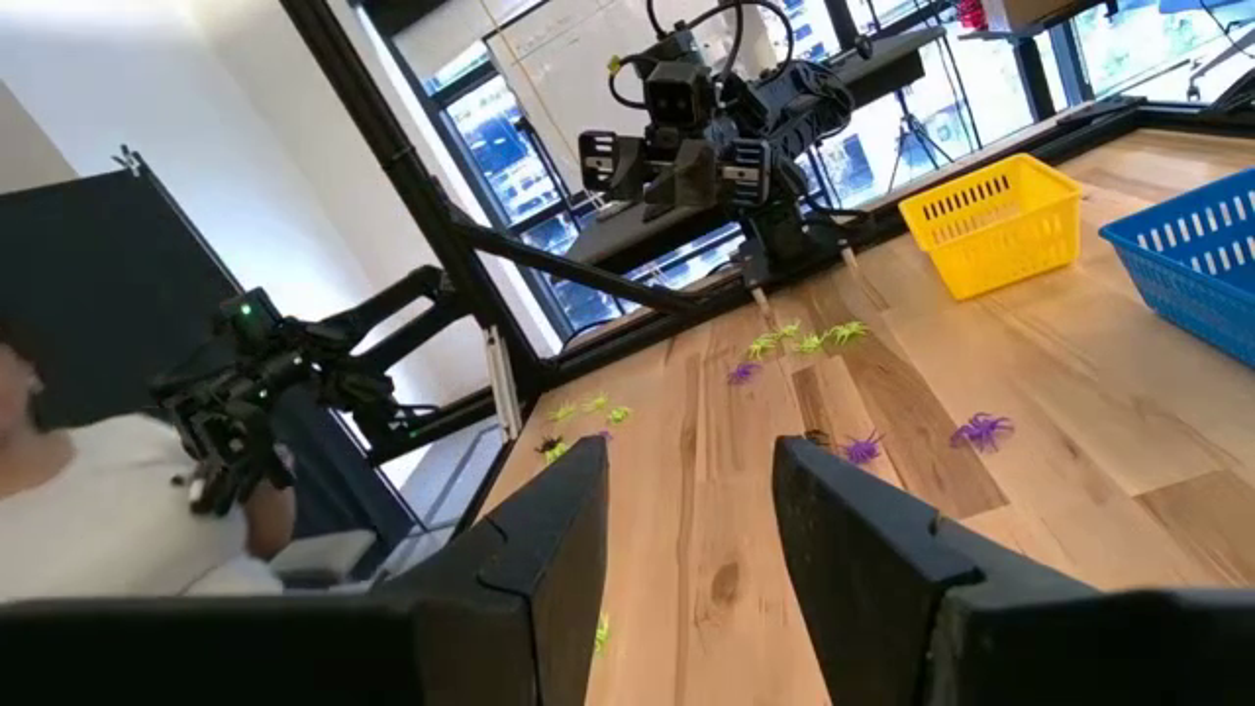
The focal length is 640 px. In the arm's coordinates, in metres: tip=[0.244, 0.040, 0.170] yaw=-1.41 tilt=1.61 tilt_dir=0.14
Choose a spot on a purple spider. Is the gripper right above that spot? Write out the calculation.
Purple spider: at (977, 432)
Spot straight below the gripper: below the picture
Error right in the picture ~ 0.118 m
Error up in the picture ~ 0.241 m
Picture right, in the arm's axes = (cos(yaw), sin(yaw)) = (cos(-1.41), sin(-1.41)) = (0.160, -0.987)
Picture up, in the arm's axes = (-sin(yaw), cos(yaw)) = (0.987, 0.160)
Move = error right * picture right + error up * picture up = 0.118 * (0.160, -0.987) + 0.241 * (0.987, 0.160) = (0.257, -0.078) m
Goal = tip + move = (0.244, 0.040) + (0.257, -0.078) = (0.501, -0.038) m
Distance to move = sqrt(0.257**2 + (-0.078)**2) = 0.269 m
Lined up (within 0.02 m)? 0.269 >= 0.02, so no
